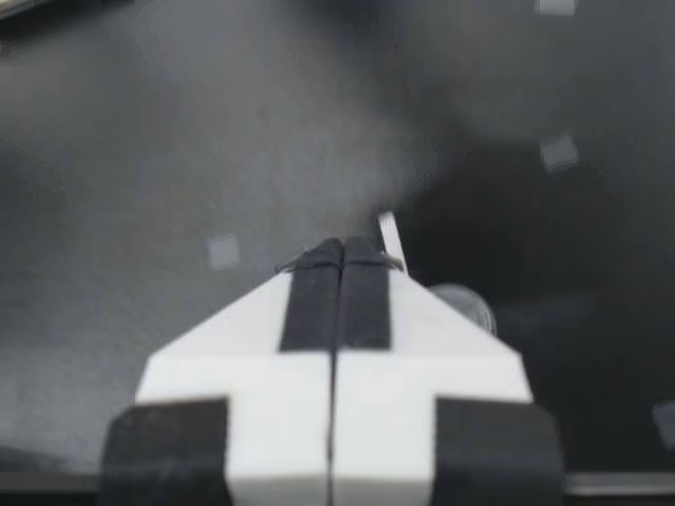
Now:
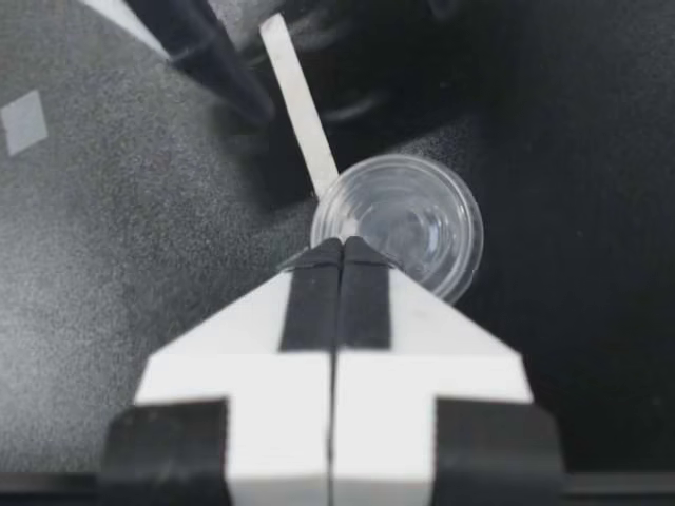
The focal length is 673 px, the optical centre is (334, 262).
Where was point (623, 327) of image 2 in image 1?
[568, 399]
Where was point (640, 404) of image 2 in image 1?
[573, 442]
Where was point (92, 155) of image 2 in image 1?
[264, 271]
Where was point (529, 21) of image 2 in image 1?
[531, 233]
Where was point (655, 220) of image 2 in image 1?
[590, 344]
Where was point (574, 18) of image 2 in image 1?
[555, 235]
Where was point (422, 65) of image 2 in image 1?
[469, 248]
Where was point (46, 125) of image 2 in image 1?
[238, 251]
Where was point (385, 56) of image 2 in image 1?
[449, 240]
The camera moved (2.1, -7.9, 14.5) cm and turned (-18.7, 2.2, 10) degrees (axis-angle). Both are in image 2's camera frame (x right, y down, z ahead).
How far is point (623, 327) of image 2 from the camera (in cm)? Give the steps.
Same point in image 1: (568, 399)
Lens distortion: small
Without the rotation = (568, 399) rotated by (18.7, -2.2, -10) degrees = (539, 138)
Shift in y = 138 - 327 = -189 px
Pixels from centre = 138 - 262 = -124 px
Depth = (focal length * move down - pixels from centre * move ahead) / shift = (673 * (-7.9) - (-124) * 14.5) / (-189) = (-5316.7 - (-1798)) / (-189) = -3518.7 / (-189) = 18.6 cm
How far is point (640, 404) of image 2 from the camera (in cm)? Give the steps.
Same point in image 1: (573, 442)
Lens distortion: small
Without the rotation = (573, 442) rotated by (18.7, -2.2, -10) degrees = (547, 178)
Shift in y = 178 - 404 = -226 px
Pixels from centre = 178 - 262 = -84 px
Depth = (focal length * move down - pixels from centre * move ahead) / shift = (673 * (-7.9) - (-84) * 14.5) / (-226) = (-5316.7 - (-1218)) / (-226) = -4098.7 / (-226) = 18.1 cm
